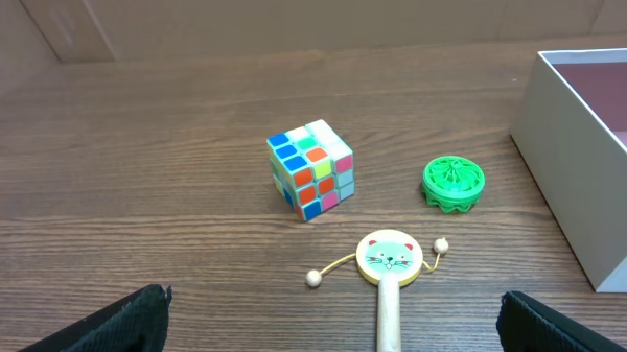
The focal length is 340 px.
Using pixel coordinates with the origin at the top-left corner, does the green wheel have a smaller x value than the colour cube located at (309, 151)?
=> no
Imagine wiping the image blank with a sideways stroke beginning at the right border. Does the green wheel vanish ahead of the centre point?
=> yes
To close the sideways distance to the cat-face rattle, should the arm shift right or left as seen by the wrist camera?
=> right
